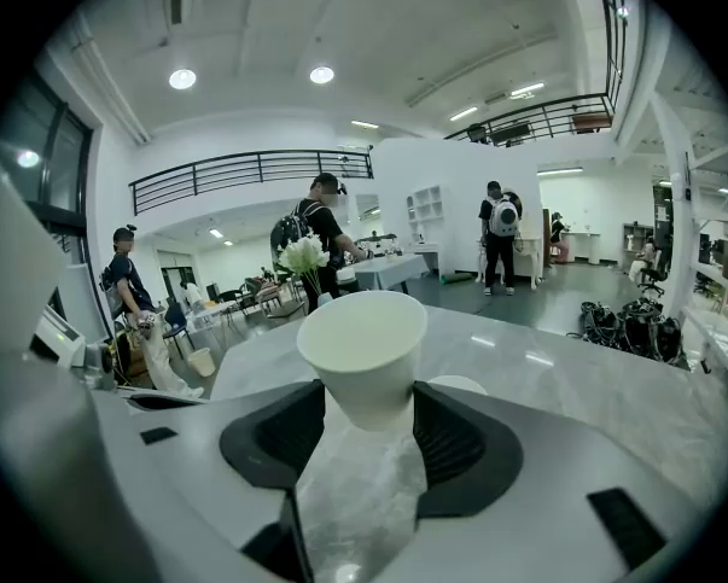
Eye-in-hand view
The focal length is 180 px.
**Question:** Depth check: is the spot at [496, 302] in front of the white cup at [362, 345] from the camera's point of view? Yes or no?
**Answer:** No.

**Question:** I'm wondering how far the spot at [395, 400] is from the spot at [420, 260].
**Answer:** 1.83 metres.

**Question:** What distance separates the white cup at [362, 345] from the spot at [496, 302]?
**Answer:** 2.64 metres.

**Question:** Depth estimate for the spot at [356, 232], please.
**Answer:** 4.72 metres.

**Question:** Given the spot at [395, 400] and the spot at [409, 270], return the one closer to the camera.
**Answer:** The spot at [395, 400].

